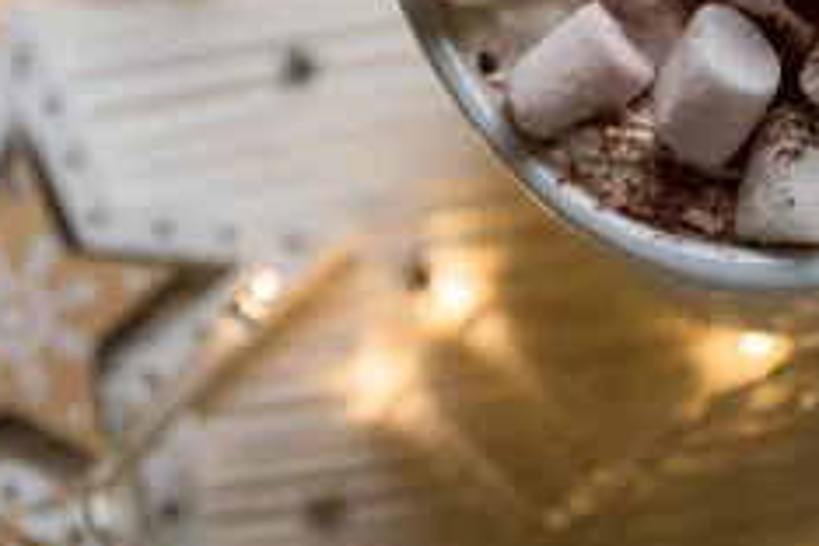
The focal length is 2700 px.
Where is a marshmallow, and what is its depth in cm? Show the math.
Location: (715, 85)
Opposite edges: (691, 162), (740, 12)
Apparent size = √((740 − 691)² + (162 − 12)²) = 158 px
True size ≈ 1.7 cm
Depth = focal length × true size ÷ apparent size = 2700 × 1.7 ÷ 158 = 29.1 cm
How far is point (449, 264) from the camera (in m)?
0.39
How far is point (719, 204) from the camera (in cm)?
30.3
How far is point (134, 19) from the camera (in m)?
0.40
